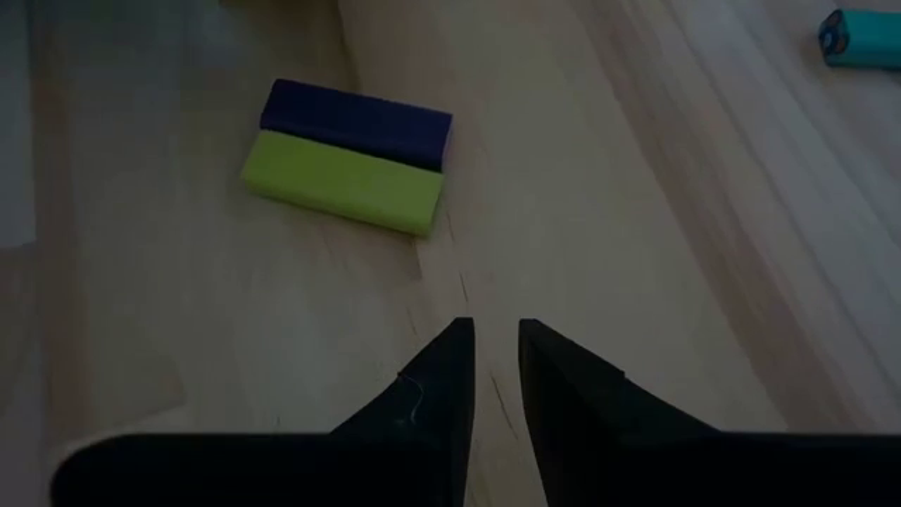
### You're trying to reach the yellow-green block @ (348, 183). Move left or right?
left

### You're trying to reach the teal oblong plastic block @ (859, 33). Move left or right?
right

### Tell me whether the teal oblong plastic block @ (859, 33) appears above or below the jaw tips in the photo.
above

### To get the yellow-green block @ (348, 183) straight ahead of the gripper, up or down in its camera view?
up

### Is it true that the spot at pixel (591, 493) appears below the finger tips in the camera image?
yes

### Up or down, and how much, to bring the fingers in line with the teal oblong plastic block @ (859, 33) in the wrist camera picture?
up: 3.1 inches

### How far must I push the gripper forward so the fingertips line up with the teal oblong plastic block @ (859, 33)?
5.7 inches

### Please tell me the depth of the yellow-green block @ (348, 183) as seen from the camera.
6.9 inches

